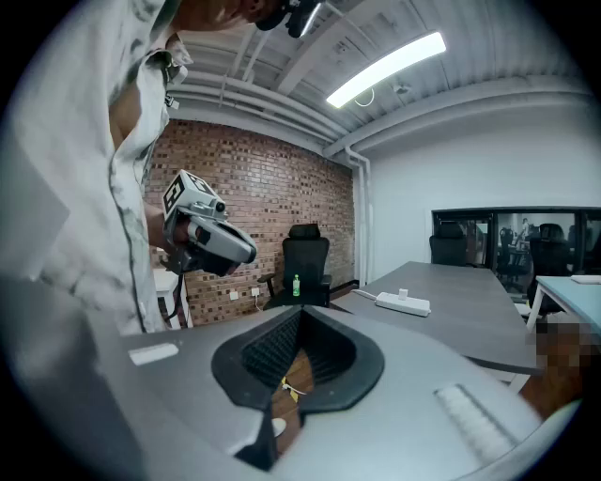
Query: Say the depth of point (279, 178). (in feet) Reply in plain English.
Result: Its depth is about 5.4 ft.
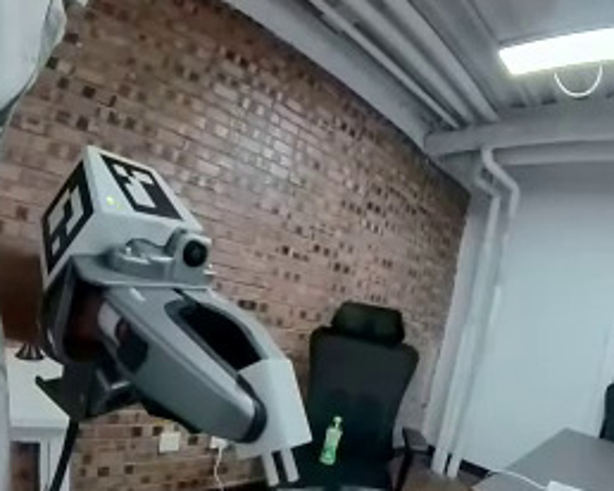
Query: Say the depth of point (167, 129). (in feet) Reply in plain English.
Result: Its depth is about 4.4 ft.
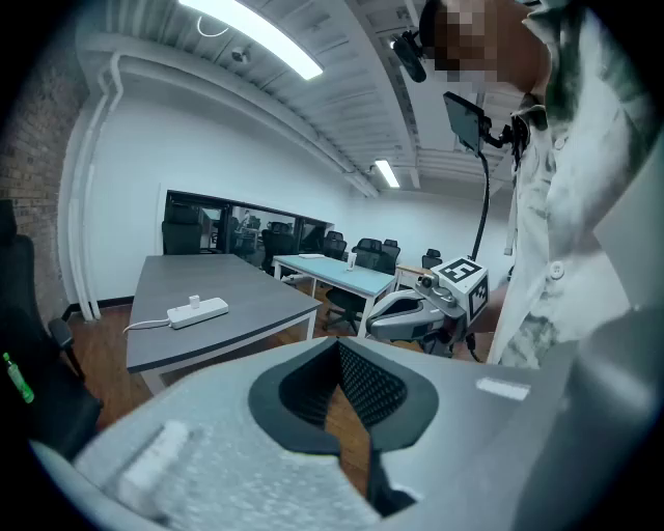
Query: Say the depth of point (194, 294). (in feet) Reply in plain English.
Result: Its depth is about 1.8 ft.
